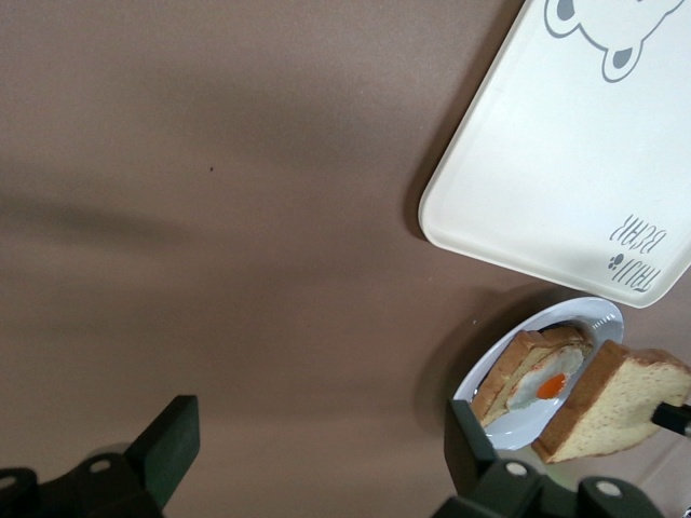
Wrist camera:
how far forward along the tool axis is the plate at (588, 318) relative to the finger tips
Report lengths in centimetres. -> 24.5 centimetres
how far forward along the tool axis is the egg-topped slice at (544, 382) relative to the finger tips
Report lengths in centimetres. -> 22.9 centimetres
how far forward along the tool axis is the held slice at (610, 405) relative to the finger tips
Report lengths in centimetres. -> 19.0 centimetres
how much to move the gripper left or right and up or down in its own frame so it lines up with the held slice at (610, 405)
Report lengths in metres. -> Right by 0.237 metres / down by 0.078 metres
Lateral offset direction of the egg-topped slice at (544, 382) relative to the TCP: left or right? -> Right
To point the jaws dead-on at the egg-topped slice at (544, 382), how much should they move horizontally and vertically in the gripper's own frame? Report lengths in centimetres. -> Right by 19.7 centimetres / down by 7.2 centimetres
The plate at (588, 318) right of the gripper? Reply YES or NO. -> YES
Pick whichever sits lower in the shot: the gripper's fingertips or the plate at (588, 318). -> The gripper's fingertips
